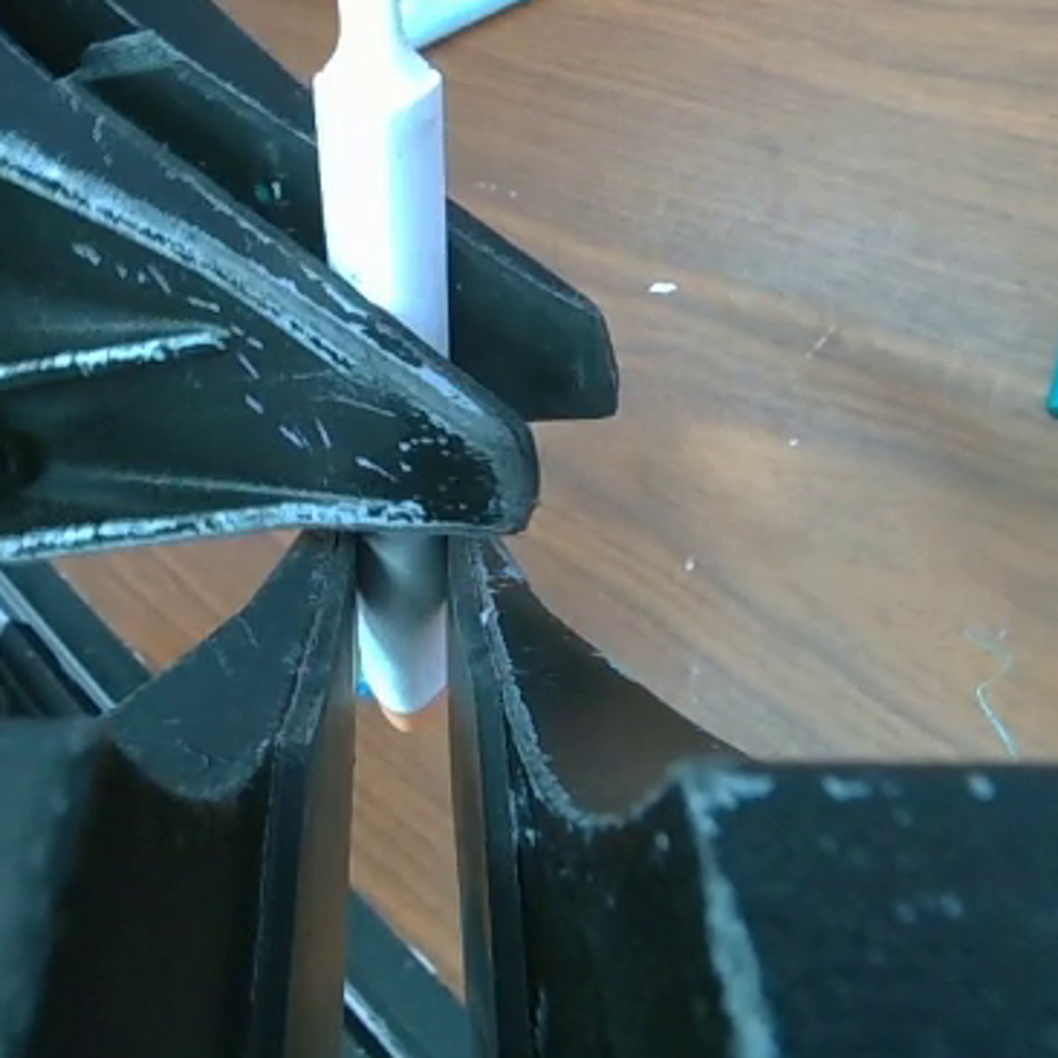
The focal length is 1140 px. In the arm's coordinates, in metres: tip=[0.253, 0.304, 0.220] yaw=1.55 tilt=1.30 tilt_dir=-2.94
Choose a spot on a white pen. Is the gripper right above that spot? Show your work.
White pen: pixel (380, 125)
Going straight down, the gripper lands at: (402, 539)
Gap right in the picture: about 0.032 m
Gap up in the picture: about 0.027 m
Picture right, in the arm's axes = (cos(yaw), sin(yaw)) = (cos(1.55), sin(1.55)) = (0.021, 1.000)
Picture up, in the arm's axes = (-sin(yaw), cos(yaw)) = (-1.000, 0.021)
Move = gap right * picture right + gap up * picture up = 0.032 * (0.021, 1.000) + 0.027 * (-1.000, 0.021) = (-0.026, 0.033) m
Target = tip + move = (0.253, 0.304) + (-0.026, 0.033) = (0.227, 0.337) m
Length of the move = sqrt((-0.026)^2 + 0.033^2) = 0.042 m
Lined up (within 0.02 m)? 0.042 >= 0.02, so no
